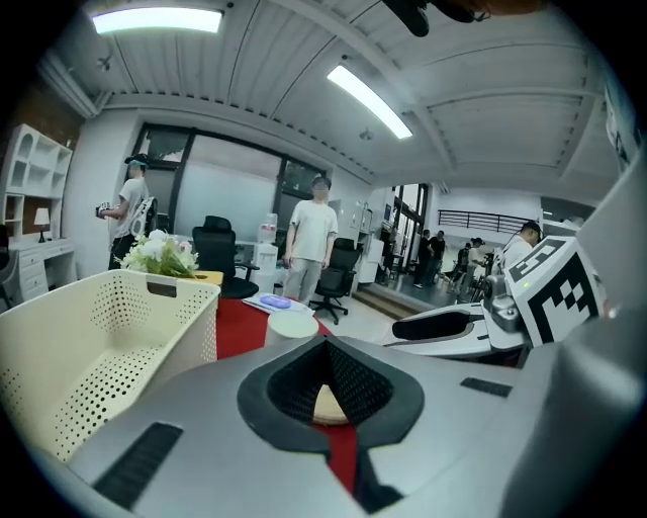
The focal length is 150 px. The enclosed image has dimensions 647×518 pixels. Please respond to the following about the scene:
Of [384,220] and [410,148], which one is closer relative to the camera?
[410,148]

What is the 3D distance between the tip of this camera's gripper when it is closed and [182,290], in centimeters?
26.8

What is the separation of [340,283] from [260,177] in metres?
2.263

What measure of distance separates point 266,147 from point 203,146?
1.069 m

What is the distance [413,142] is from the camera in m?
1.816

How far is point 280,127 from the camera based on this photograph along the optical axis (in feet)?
6.515

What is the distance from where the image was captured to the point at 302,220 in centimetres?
154.7

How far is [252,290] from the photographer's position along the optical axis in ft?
4.677

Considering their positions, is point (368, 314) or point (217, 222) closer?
point (217, 222)

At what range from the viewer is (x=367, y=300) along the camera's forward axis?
2.841 meters

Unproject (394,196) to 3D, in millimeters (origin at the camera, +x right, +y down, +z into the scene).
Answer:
(2135, -1937, 4096)

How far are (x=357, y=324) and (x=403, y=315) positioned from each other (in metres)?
0.975

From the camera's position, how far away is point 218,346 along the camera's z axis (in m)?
0.261

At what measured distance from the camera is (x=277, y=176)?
2553 mm

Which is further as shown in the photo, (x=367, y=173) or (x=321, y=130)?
(x=367, y=173)

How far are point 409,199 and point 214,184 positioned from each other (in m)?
5.556

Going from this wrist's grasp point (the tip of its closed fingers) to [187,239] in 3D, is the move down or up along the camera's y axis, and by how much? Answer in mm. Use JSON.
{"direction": "up", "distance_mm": 362}

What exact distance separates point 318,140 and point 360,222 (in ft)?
5.686

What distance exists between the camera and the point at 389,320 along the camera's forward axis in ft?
7.609

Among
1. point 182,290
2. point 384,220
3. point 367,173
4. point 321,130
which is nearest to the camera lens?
point 182,290

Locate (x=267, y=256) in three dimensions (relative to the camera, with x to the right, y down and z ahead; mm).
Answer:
(-789, -77, 2104)

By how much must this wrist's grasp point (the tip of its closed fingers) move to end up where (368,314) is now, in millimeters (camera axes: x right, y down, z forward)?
(761, 828, 2333)

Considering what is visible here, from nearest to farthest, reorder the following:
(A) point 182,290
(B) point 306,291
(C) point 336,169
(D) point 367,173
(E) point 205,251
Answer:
(A) point 182,290
(E) point 205,251
(B) point 306,291
(C) point 336,169
(D) point 367,173

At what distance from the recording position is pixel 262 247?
2.038 meters

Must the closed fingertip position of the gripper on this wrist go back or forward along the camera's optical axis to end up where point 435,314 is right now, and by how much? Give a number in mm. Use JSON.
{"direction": "forward", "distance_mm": 44}

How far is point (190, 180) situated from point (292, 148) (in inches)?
69.26

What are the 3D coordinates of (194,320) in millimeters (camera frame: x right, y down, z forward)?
(-135, 62, 128)
